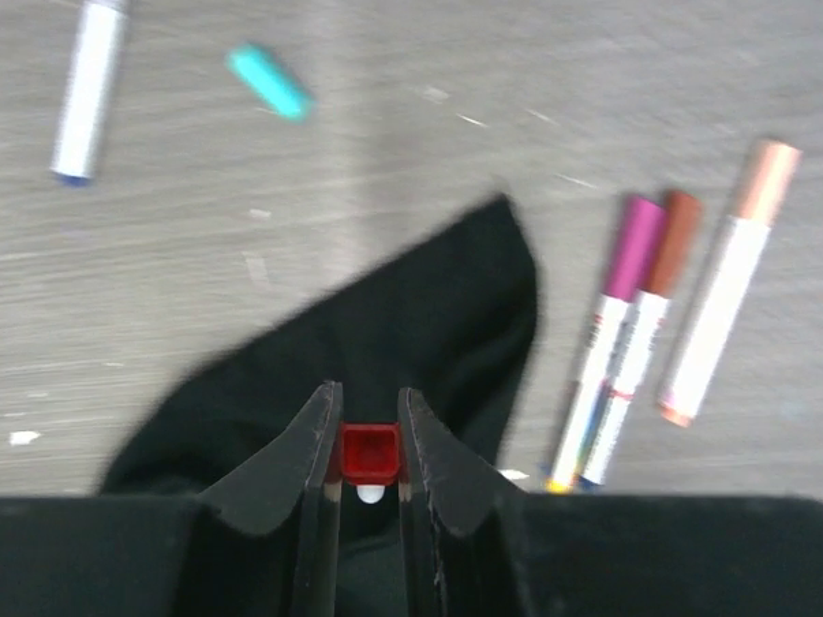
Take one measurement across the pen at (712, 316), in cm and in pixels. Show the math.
Actual size: about 12.1 cm
Opposite edges: (671, 420), (782, 144)
Size in pixels = sqrt((782 - 671)^2 + (420 - 144)^2) = 297 px
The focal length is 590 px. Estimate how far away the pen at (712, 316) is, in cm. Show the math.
Distance from the camera = focal length * actual size / size in pixels = 590 * 12.1 / 297 = 24.0 cm
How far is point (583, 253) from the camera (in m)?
0.248
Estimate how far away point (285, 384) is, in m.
0.264
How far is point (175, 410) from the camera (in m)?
0.271
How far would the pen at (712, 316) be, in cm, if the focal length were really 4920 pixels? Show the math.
Distance from the camera = focal length * actual size / size in pixels = 4920 * 12.1 / 297 = 200.4 cm
